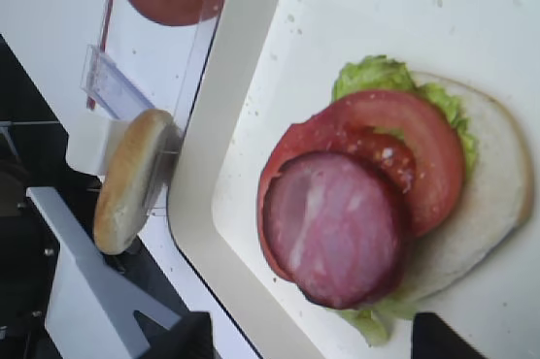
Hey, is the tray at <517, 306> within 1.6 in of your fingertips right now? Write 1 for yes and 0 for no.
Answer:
0
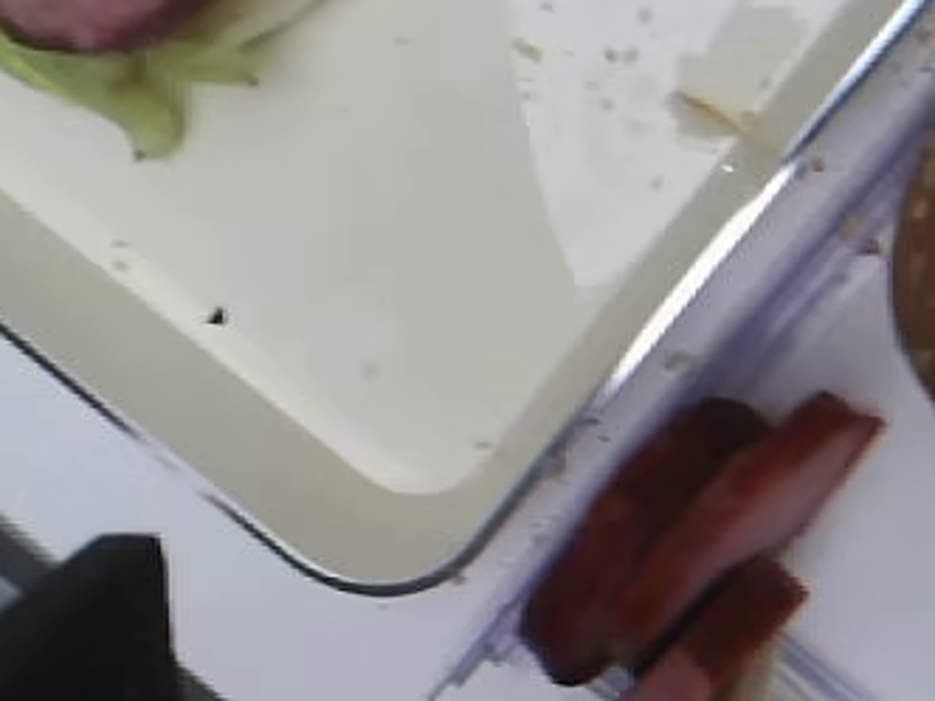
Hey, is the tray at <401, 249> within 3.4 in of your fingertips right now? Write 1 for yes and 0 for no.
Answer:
0
